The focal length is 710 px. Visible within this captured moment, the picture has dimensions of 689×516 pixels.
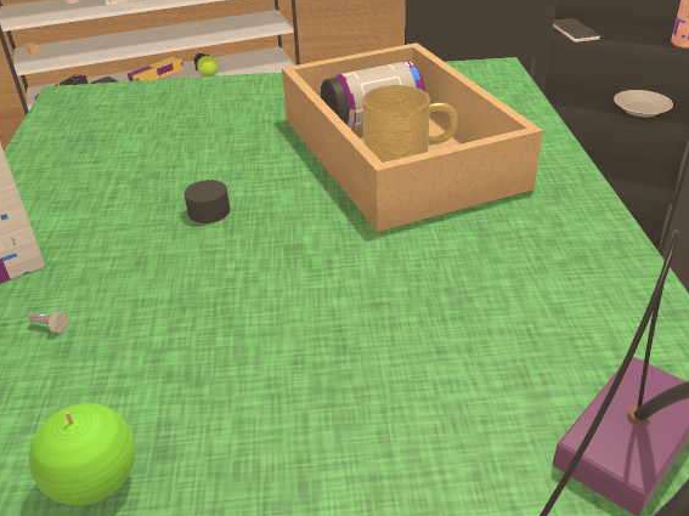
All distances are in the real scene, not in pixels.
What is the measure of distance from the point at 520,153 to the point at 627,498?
414mm

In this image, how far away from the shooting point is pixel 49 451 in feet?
1.548

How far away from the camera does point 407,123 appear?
0.824 m

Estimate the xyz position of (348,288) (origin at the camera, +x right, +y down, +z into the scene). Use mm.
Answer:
(4, 29, 691)

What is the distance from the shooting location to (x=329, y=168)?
863 millimetres

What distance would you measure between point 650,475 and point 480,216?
1.201ft

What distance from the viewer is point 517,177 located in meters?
0.803

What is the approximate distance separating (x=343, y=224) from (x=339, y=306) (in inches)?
5.45

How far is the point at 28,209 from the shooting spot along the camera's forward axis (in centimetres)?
82.7

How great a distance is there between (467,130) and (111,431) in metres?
0.598

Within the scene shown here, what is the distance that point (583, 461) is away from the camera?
1.612ft

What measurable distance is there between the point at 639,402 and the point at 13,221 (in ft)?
1.902

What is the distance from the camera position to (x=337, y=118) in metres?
0.820

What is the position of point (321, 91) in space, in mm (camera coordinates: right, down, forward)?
(-30, -220, 947)

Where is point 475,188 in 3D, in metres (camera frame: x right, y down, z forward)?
(0.145, -0.077, 0.788)

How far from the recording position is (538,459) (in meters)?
0.523

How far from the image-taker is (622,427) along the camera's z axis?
509mm
